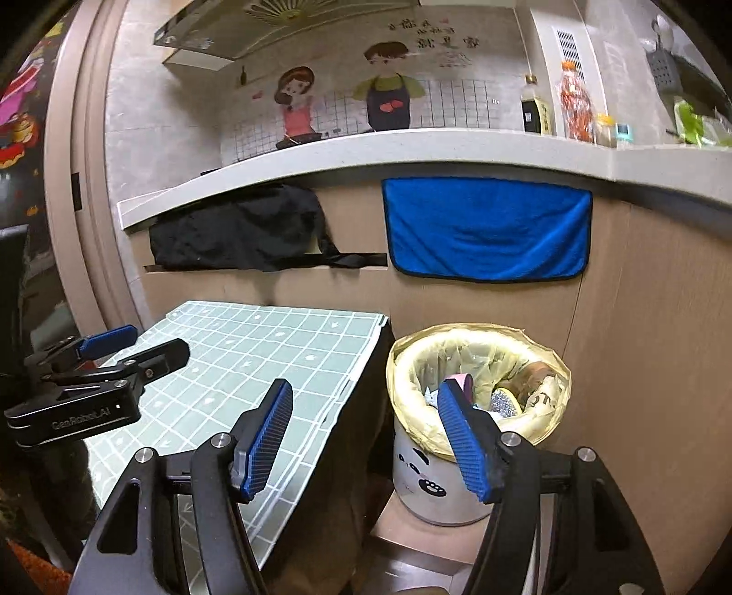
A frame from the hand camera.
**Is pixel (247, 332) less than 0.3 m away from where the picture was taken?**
nope

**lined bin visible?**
yep

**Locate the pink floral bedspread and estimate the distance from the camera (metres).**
not in the image

